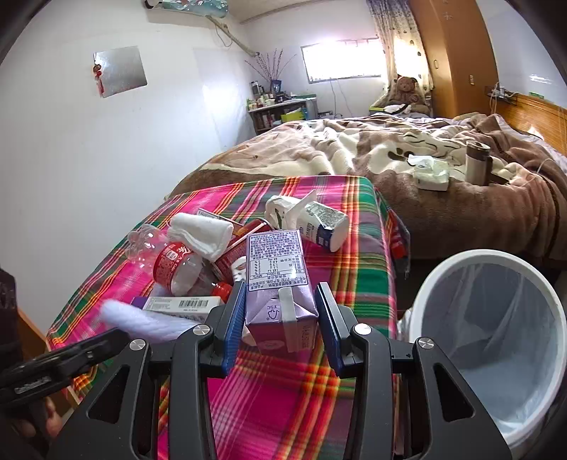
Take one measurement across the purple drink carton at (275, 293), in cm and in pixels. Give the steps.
Actual size ≈ 3.4 cm
Edges: (246, 293), (312, 293)
Size in pixels = 312 - 246 = 66 px
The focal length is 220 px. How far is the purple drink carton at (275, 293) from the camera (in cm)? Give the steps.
Distance = focal length * actual size / size in pixels = 220 * 3.4 / 66 = 11.3 cm
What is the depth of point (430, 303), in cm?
18.3
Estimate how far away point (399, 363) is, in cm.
6.2
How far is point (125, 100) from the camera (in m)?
0.959
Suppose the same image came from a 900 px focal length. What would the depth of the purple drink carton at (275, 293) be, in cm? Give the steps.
Distance = focal length * actual size / size in pixels = 900 * 3.4 / 66 = 46.4 cm
